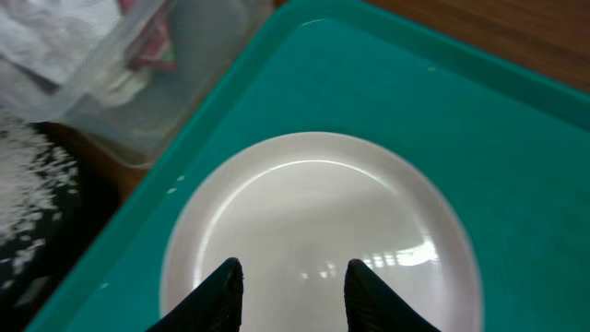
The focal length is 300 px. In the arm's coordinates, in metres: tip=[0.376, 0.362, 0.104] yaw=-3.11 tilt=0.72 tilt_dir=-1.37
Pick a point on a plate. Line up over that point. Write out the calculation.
Plate: at (316, 201)
Going straight down, the gripper lands at: (316, 261)
Gap right in the picture: about 0.001 m
Gap up in the picture: about 0.040 m
Picture right, in the arm's axes = (cos(yaw), sin(yaw)) = (cos(-3.11), sin(-3.11)) = (-1.000, -0.032)
Picture up, in the arm's axes = (-sin(yaw), cos(yaw)) = (0.032, -1.000)
Move = gap right * picture right + gap up * picture up = 0.001 * (-1.000, -0.032) + 0.040 * (0.032, -1.000) = (0.000, -0.040) m
Target = tip + move = (0.376, 0.362) + (0.000, -0.040) = (0.376, 0.322) m
Distance to move = sqrt(0.000^2 + (-0.040)^2) = 0.040 m
Lined up before moving (within 0.02 m)? 0.040 >= 0.02, so no
